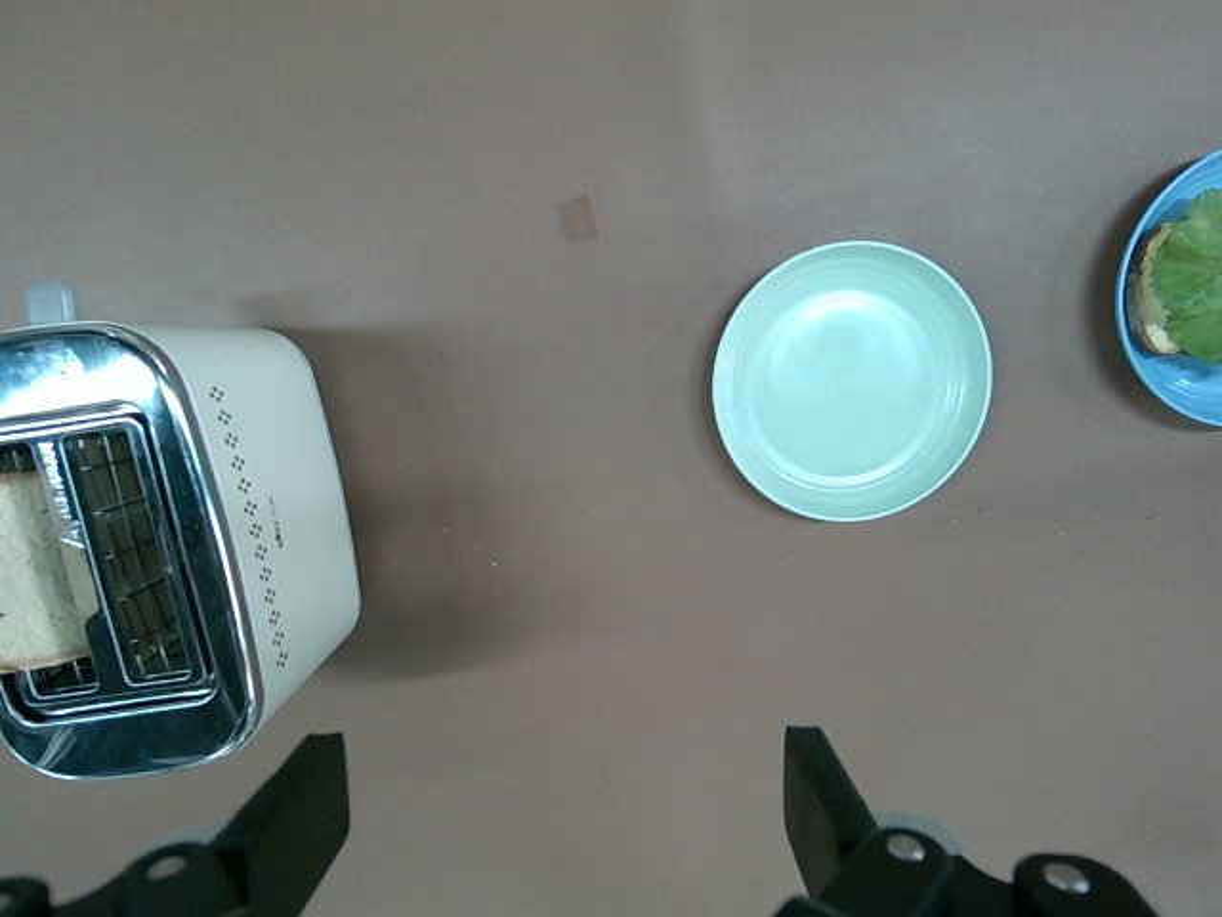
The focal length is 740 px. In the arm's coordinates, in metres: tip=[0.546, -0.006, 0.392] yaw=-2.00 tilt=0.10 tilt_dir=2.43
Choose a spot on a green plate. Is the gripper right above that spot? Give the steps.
Green plate: pixel (854, 363)
Where the gripper would land: (617, 453)
Gap right in the picture ≈ 0.174 m
Gap up in the picture ≈ 0.065 m
Picture right, in the arm's axes = (cos(yaw), sin(yaw)) = (cos(-2.00), sin(-2.00)) = (-0.416, -0.909)
Picture up, in the arm's axes = (-sin(yaw), cos(yaw)) = (0.909, -0.416)
Move = gap right · picture right + gap up · picture up = 0.174 · (-0.416, -0.909) + 0.065 · (0.909, -0.416) = (-0.013, -0.185) m
Goal = tip + move = (0.546, -0.006) + (-0.013, -0.185) = (0.533, -0.191) m
Length of the move = √((-0.013)² + (-0.185)²) = 0.185 m
Lined up (within 0.02 m)? 0.185 ≥ 0.02, so no
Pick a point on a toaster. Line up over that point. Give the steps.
Toaster: pixel (180, 587)
Where the gripper would land: (617, 453)
Gap right in the picture ≈ -0.230 m
Gap up in the picture ≈ -0.039 m
Picture right, in the arm's axes = (cos(yaw), sin(yaw)) = (cos(-2.00), sin(-2.00)) = (-0.416, -0.909)
Picture up, in the arm's axes = (-sin(yaw), cos(yaw)) = (0.909, -0.416)
Move = gap right · picture right + gap up · picture up = -0.230 · (-0.416, -0.909) + (-0.039) · (0.909, -0.416) = (0.060, 0.225) m
Goal = tip + move = (0.546, -0.006) + (0.060, 0.225) = (0.606, 0.219) m
Length of the move = √(0.060² + 0.225²) = 0.233 m
Lined up before the move (within 0.02 m)? 0.233 ≥ 0.02, so no
